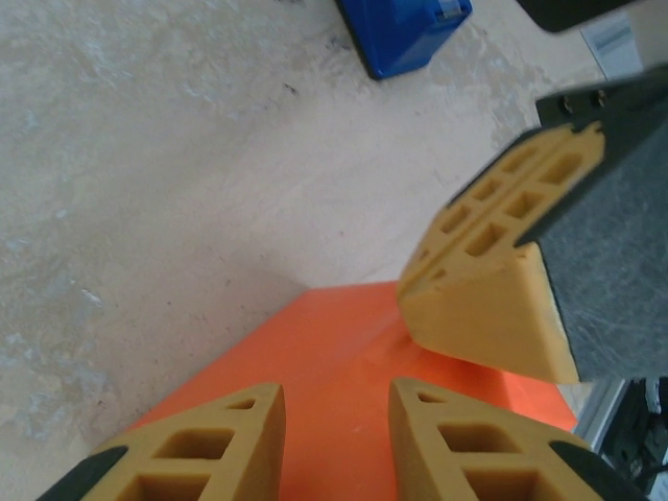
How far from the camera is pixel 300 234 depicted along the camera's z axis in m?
0.272

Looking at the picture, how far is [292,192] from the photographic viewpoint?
0.899 feet

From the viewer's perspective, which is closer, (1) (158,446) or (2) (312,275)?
(1) (158,446)

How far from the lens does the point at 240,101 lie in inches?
10.47

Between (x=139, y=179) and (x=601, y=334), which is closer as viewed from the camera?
(x=601, y=334)

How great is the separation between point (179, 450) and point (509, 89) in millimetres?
420

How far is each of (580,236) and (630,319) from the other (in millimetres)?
23

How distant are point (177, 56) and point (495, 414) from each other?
0.264 meters

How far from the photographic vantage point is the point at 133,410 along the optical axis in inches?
8.49

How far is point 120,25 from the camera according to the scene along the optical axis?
23.9 cm

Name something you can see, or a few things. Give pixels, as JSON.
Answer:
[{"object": "gift box", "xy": [344, 344]}]

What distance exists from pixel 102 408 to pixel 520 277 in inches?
8.53

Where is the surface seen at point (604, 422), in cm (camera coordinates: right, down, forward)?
(26.0, 16.5, 38.1)

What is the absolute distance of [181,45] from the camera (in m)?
0.254

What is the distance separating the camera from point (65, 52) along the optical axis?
0.224 metres

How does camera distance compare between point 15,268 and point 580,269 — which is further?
point 15,268

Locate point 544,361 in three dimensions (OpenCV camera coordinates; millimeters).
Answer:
(47, 25, 89)

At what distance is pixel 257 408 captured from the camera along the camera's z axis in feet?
0.251
